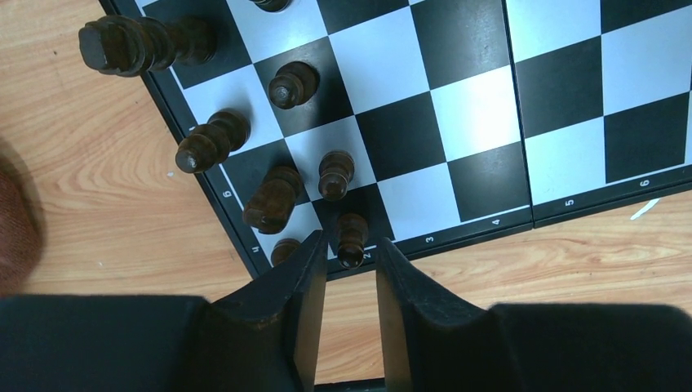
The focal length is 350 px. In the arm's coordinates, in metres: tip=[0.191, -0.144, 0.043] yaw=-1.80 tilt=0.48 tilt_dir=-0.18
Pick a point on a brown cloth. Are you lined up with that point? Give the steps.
Brown cloth: pixel (20, 240)
Where the gripper would land: (350, 243)
Offset right in the image ≈ -0.172 m
Offset up in the image ≈ -0.016 m
Image right, in the arm's axes = (cos(yaw), sin(yaw)) = (cos(-1.80), sin(-1.80)) = (-0.227, -0.974)
Image up, in the arm's axes = (-sin(yaw), cos(yaw)) = (0.974, -0.227)
Move = offset right × image right + offset up × image up = -0.172 × (-0.227, -0.974) + (-0.016) × (0.974, -0.227) = (0.023, 0.171) m
Goal = tip + move = (0.191, -0.144) + (0.023, 0.171) = (0.214, 0.027) m
Length of the move = √(0.023² + 0.171²) = 0.173 m
Lined up (within 0.02 m)? 0.173 ≥ 0.02, so no
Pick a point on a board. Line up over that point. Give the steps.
Board: pixel (503, 106)
Where the gripper would land: (350, 243)
Offset right in the image ≈ 0.060 m
Offset up in the image ≈ 0.056 m
Image right, in the arm's axes = (cos(yaw), sin(yaw)) = (cos(-1.80), sin(-1.80)) = (-0.227, -0.974)
Image up, in the arm's axes = (-sin(yaw), cos(yaw)) = (0.974, -0.227)
Move = offset right × image right + offset up × image up = 0.060 × (-0.227, -0.974) + 0.056 × (0.974, -0.227) = (0.041, -0.071) m
Goal = tip + move = (0.191, -0.144) + (0.041, -0.071) = (0.232, -0.215) m
Length of the move = √(0.041² + (-0.071)²) = 0.082 m
Lined up before moving (within 0.02 m)? 0.082 ≥ 0.02, so no
